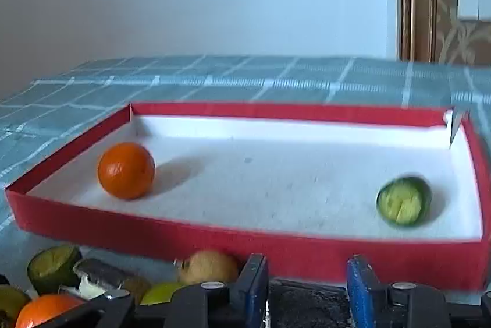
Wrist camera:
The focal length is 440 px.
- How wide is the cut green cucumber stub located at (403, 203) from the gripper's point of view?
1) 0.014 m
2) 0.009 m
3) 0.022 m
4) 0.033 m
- 4) 0.033 m
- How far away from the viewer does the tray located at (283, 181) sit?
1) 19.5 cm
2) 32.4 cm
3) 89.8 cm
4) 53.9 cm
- 2) 32.4 cm
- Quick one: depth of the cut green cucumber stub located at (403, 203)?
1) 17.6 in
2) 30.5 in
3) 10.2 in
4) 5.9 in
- 3) 10.2 in
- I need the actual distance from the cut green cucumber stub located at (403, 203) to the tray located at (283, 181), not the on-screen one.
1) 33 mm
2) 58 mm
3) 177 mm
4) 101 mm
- 4) 101 mm
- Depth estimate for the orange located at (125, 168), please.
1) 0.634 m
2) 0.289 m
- 2) 0.289 m
